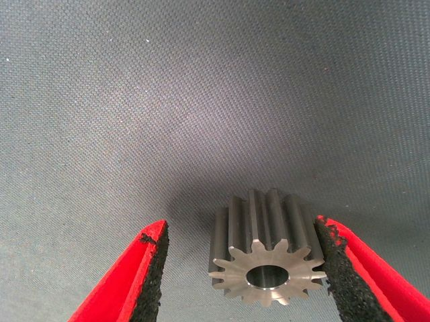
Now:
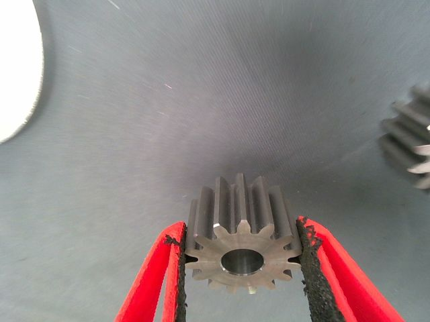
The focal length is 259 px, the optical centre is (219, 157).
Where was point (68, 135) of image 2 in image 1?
out of view
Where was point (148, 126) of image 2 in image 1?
[118, 109]
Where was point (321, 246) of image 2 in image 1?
on the gripper
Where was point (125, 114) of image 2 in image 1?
[79, 89]
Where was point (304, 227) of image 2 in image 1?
on the gripper
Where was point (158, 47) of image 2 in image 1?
out of view
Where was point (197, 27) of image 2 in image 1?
out of view
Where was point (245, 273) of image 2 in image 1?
moved
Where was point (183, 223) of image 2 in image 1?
on the gripper
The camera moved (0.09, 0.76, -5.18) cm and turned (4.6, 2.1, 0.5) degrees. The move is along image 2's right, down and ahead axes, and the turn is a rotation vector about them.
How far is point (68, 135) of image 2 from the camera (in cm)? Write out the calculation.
Same point in image 1: out of view, so can't triangulate
Depth ≈ 13.3 cm
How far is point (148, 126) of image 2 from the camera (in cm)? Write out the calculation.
Same point in image 1: (118, 109)
Lens distortion: small
With the camera's turn undone = (118, 109) rotated by (-4.6, -2.1, -0.5) degrees = (108, 131)
Disparity in x = 108 − 148 = -40 px
Pixels from centre = 108 − 219 = -111 px
Depth = (focal length × move right − pixels from centre × move ahead) / disparity = (259 × 0.09 − (-111) × (-5.18)) / (-40) = (23.31 − 574.98) / (-40) = -551.67 / (-40) = 13.8 cm
